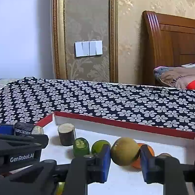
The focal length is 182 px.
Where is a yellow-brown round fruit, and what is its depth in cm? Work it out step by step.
Position in the image: (125, 151)
Opposite edges: (125, 137), (125, 166)
Apparent size = 166 - 137 = 29 px
Physical size ≈ 2.3 cm
Depth = focal length × physical size / apparent size = 182 × 2.3 / 29 = 14.4 cm
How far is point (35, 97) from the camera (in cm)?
57.1
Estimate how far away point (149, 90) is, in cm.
63.0
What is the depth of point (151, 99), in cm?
55.2
